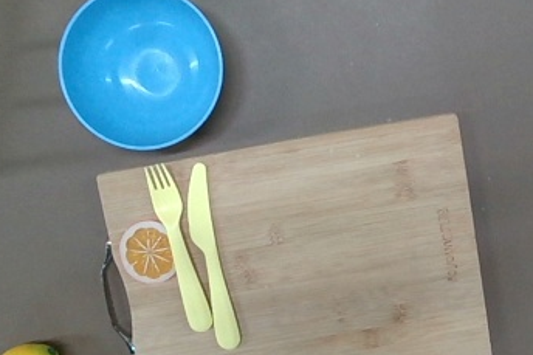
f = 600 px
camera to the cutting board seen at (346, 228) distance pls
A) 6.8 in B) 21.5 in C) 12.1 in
B
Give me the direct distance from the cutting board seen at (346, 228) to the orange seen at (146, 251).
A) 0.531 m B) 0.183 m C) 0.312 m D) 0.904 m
B
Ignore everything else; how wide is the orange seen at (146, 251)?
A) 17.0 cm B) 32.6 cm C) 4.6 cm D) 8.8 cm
C
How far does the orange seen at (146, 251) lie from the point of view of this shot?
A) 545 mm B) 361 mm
A
